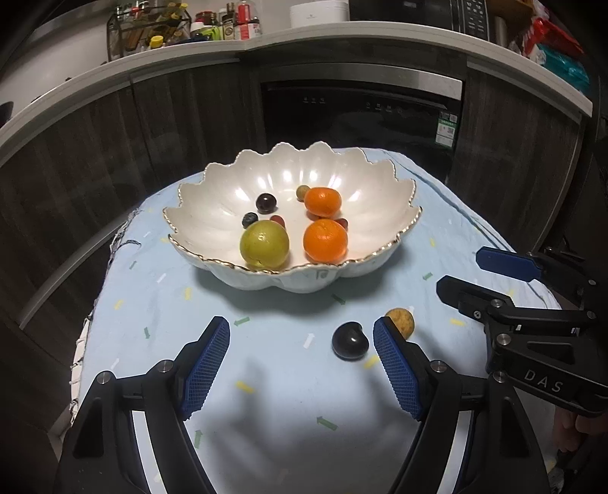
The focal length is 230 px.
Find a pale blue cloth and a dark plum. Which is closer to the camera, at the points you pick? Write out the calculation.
Pale blue cloth: pixel (152, 296), depth ≈ 21.8 cm
Dark plum: pixel (350, 341), depth ≈ 16.0 cm
Depths: 16.0 < 21.8
Closer to the camera: dark plum
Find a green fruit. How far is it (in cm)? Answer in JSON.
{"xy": [264, 244], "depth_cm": 20.5}
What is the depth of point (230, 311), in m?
0.208
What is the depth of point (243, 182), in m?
0.329
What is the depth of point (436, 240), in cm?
25.7
